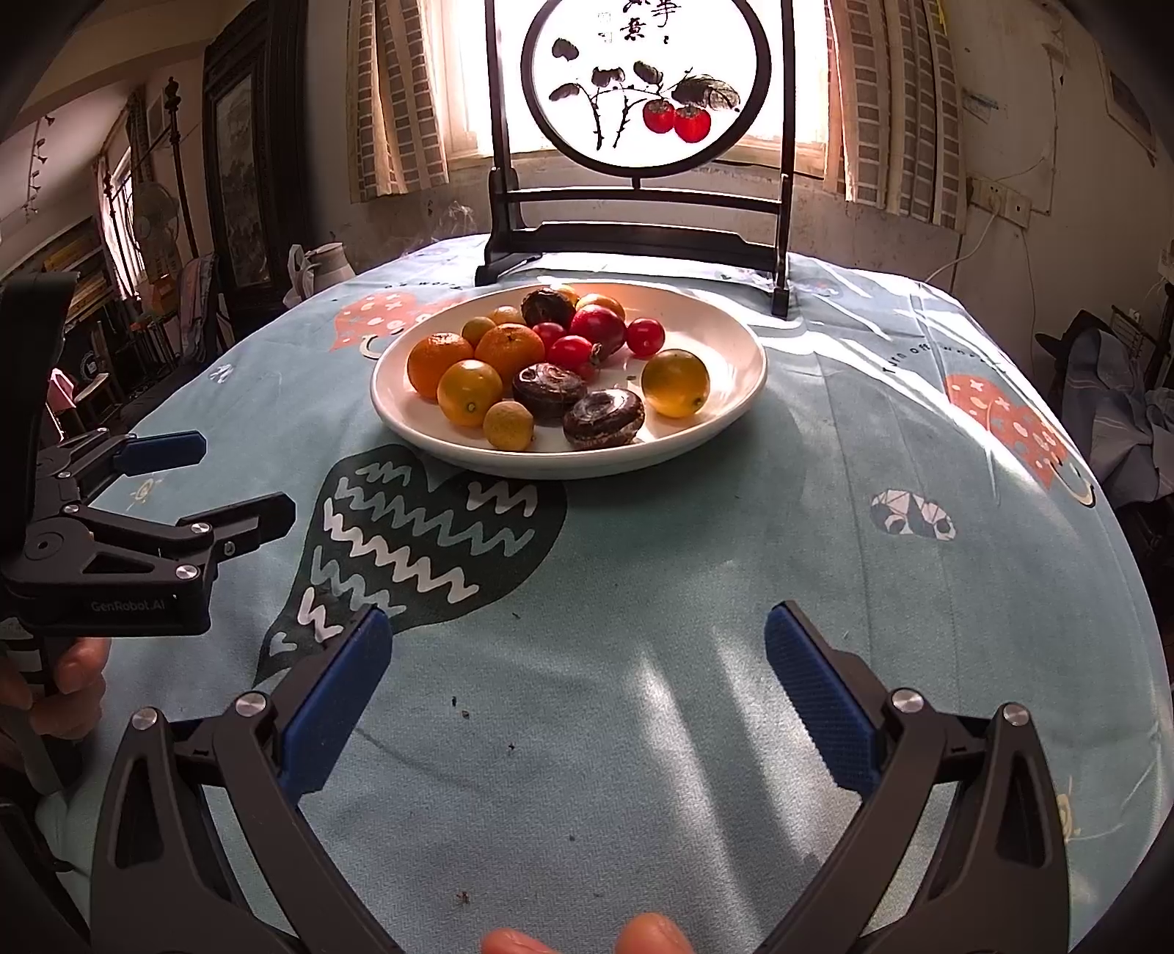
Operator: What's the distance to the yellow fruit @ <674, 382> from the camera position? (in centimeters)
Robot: 23.7 centimeters
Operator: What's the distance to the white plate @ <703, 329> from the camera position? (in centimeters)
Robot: 33.0 centimeters
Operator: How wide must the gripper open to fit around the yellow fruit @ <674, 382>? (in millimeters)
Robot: 38 millimeters
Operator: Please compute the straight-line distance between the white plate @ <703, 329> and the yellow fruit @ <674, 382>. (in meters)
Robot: 0.122 meters
